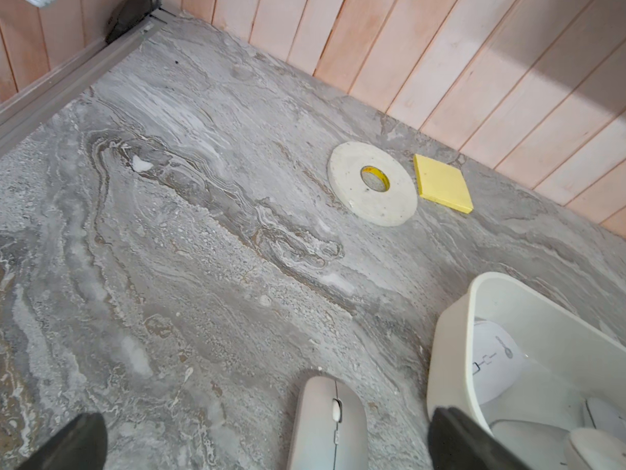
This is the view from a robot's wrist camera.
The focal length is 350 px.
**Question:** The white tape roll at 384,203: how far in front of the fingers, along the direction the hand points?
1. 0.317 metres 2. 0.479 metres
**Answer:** 1

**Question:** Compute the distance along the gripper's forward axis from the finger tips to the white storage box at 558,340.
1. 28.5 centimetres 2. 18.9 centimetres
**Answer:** 2

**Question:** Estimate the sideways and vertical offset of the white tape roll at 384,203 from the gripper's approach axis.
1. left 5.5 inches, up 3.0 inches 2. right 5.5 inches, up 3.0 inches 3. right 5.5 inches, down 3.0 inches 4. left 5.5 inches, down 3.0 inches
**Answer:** 3

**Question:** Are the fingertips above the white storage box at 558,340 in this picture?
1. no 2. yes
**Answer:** 1

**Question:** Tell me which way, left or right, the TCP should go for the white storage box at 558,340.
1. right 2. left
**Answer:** 1

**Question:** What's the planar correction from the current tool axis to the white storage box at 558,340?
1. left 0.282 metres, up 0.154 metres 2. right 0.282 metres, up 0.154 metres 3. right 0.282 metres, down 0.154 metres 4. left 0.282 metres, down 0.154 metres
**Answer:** 3

